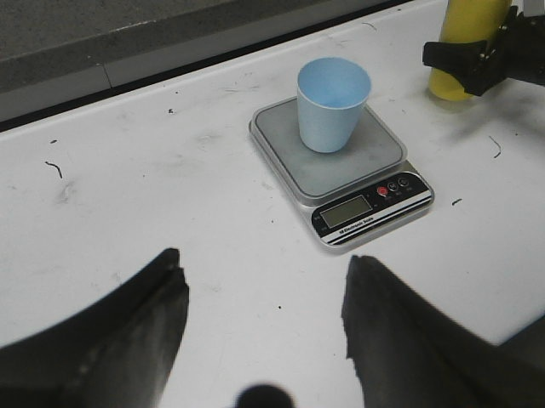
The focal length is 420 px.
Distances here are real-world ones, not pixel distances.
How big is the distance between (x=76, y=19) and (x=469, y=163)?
1.667ft

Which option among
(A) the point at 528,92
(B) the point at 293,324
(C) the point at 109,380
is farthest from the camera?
(A) the point at 528,92

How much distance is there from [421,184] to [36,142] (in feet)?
1.518

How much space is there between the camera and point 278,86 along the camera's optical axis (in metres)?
0.589

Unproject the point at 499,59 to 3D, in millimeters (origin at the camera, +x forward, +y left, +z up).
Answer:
(451, -242, 134)

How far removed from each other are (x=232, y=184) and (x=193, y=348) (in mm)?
185

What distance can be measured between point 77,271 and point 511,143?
1.740ft

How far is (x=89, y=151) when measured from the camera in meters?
0.512

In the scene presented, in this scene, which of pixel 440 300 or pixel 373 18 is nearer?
pixel 440 300

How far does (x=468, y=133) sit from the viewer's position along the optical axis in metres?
0.544

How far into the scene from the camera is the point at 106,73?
21.55 inches

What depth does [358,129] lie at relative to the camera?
492 millimetres

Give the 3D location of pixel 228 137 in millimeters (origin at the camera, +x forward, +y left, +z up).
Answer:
(531, 57, 61)

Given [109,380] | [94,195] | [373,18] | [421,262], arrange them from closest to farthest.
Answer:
[109,380], [421,262], [94,195], [373,18]

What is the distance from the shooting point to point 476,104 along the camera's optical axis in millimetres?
575

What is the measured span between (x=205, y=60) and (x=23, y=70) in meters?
0.234

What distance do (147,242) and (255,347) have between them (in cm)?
15.7

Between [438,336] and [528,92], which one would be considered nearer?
[438,336]

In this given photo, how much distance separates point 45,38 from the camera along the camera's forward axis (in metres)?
0.484

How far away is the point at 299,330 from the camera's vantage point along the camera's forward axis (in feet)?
1.288

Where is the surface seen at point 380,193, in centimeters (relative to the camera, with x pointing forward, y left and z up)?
(45.8, -11.7, -0.9)

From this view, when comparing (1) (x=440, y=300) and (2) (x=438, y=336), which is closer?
(2) (x=438, y=336)

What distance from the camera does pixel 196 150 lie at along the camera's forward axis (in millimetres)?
518
